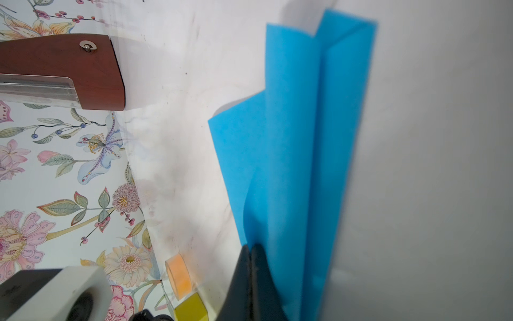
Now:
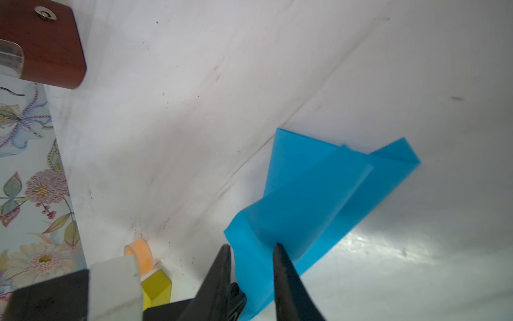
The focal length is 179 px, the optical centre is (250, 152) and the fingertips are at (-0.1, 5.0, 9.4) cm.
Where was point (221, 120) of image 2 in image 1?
[212, 97]
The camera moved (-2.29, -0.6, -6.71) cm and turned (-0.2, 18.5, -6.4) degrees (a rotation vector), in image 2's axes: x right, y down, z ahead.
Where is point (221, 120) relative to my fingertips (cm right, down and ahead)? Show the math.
In image 1: (212, 97)
Lens distortion: small
Without the rotation = (212, 97) rotated by (0.2, -18.5, 6.4) degrees = (152, 81)
Disparity in x = 152 − 221 = -69 px
Pixels from centre = 152 − 250 = -98 px
Depth = (focal length × move right − pixels from centre × move ahead) / disparity = (179 × (-2.29) − (-98) × (-6.71)) / (-69) = (-409.91 − 657.58) / (-69) = -1067.49 / (-69) = 15.5 cm
Right of the camera ≈ -2.5 cm
Down from the camera ≈ -2.6 cm
From the fingertips = (right, down, depth) − fingertips = (-2.5, -2.6, 15.5) − (-0.1, 5.0, 9.4) = (-2.4, -7.6, 6.1) cm
Between the fingers? no
